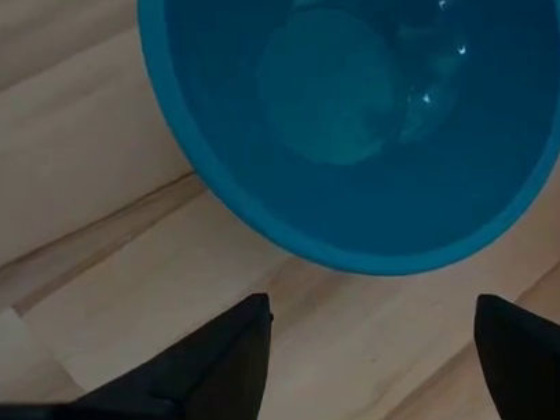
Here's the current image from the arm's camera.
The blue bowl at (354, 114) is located 115 mm from the end effector's fingertips.
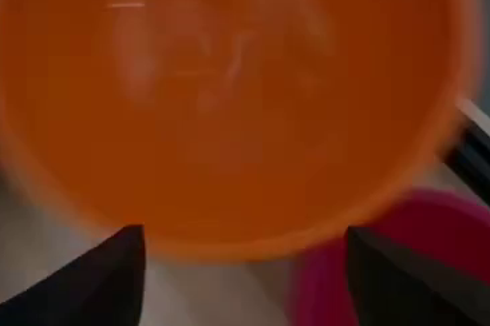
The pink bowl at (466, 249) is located 162 mm from the end effector's fingertips.
